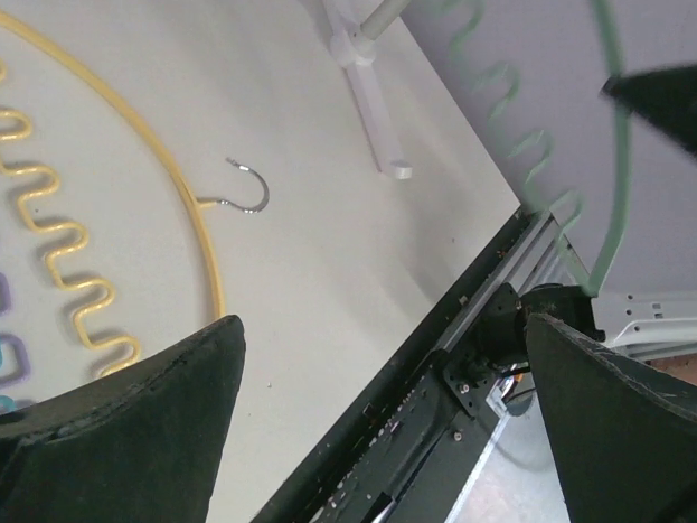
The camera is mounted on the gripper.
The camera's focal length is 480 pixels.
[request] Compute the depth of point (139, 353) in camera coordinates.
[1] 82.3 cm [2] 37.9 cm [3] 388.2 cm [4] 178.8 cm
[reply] [2]
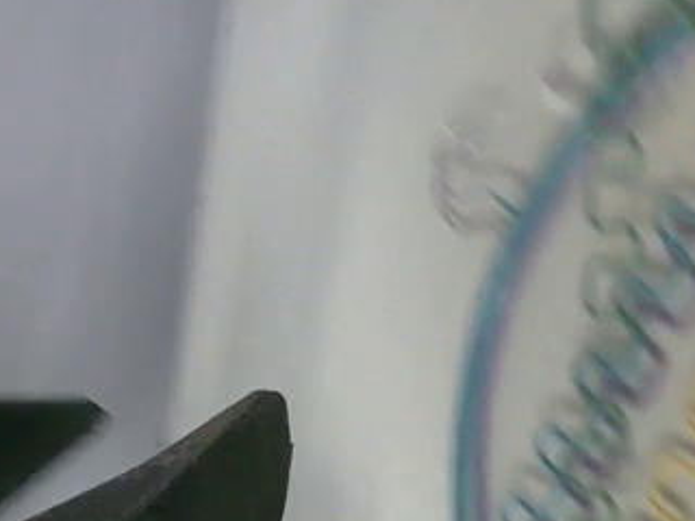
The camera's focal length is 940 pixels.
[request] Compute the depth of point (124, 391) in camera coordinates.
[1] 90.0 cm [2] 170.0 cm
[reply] [1]
